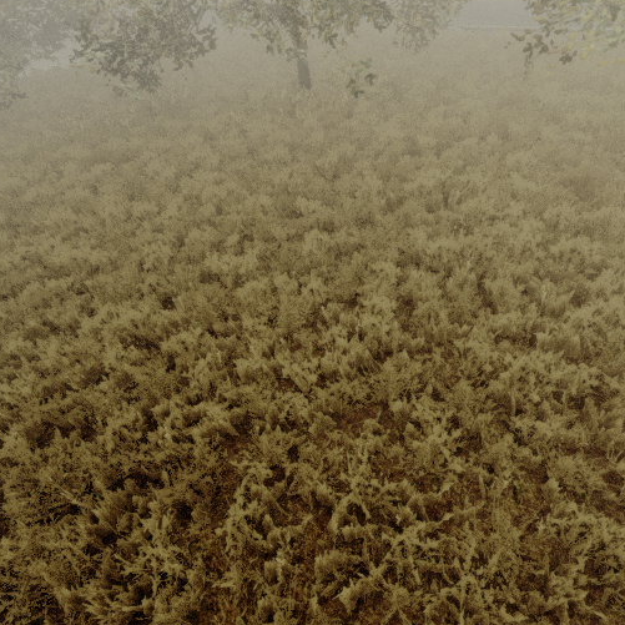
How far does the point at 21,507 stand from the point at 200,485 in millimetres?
2013

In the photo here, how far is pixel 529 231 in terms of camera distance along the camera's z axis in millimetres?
6697

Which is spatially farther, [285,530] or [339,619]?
[285,530]

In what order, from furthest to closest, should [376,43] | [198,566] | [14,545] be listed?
[376,43], [14,545], [198,566]

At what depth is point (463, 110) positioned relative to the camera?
11268mm

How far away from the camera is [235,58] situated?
20.3 metres

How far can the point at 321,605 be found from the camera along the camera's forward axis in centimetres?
350

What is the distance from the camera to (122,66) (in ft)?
43.5

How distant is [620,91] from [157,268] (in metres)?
13.1

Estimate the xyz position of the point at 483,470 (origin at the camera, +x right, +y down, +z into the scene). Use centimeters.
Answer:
(172, 159, 391)

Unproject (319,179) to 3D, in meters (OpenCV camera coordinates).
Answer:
(0.19, -3.12, 9.39)

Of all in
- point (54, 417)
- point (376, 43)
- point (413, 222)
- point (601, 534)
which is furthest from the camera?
point (376, 43)

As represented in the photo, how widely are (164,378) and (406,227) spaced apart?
15.1ft

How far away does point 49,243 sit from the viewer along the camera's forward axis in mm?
9241

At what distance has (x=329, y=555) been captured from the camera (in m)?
3.46

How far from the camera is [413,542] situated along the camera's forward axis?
3.35 meters

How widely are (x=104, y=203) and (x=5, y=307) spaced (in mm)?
3294

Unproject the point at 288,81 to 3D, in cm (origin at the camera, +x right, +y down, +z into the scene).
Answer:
(-93, -937, 1647)

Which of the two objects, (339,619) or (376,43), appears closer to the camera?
(339,619)

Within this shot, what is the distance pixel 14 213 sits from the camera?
32.7ft

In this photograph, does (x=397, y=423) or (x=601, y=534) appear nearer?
(x=601, y=534)

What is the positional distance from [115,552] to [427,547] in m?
3.13

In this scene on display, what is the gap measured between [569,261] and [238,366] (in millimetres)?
5561
